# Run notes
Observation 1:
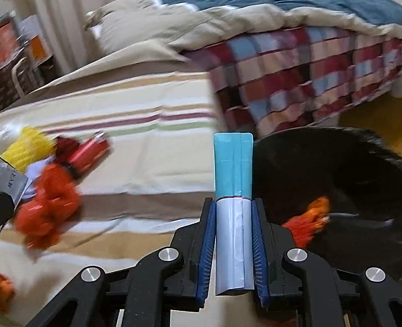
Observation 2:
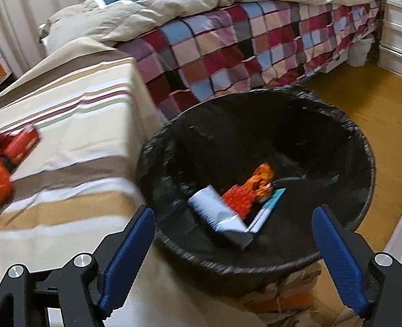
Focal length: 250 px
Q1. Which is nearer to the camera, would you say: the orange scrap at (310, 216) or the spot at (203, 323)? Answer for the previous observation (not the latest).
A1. spot at (203, 323)

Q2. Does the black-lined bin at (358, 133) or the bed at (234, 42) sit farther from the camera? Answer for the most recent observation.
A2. bed

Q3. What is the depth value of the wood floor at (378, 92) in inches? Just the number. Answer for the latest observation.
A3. 45.5

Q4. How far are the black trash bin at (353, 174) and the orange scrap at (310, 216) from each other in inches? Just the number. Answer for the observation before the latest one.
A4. 3.8

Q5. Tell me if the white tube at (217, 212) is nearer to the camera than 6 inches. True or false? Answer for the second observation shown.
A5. false

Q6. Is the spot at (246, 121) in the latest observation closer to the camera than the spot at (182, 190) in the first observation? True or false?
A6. false

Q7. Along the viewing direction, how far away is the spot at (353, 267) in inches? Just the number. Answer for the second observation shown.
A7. 2.6

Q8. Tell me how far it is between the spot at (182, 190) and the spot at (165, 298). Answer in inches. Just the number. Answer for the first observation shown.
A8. 5.7

